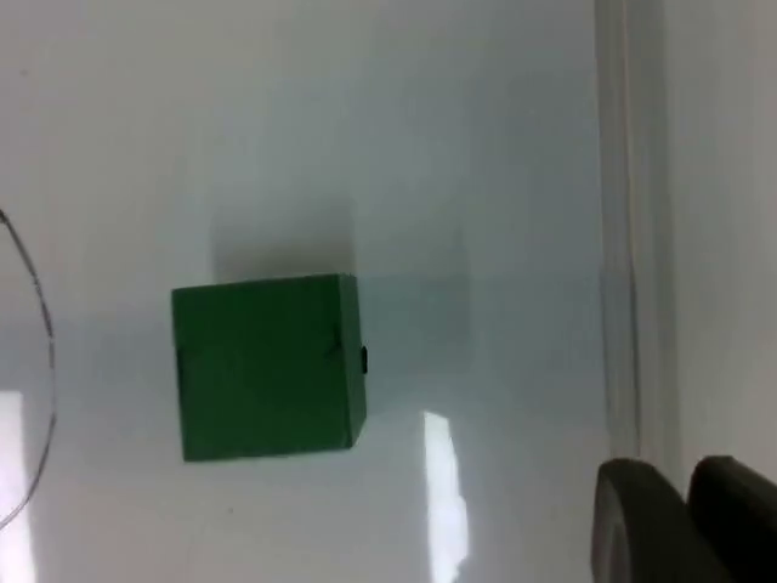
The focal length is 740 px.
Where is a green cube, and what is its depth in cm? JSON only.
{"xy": [271, 357], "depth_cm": 21.5}
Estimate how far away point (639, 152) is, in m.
0.258
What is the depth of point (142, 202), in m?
0.273
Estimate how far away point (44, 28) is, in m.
0.279
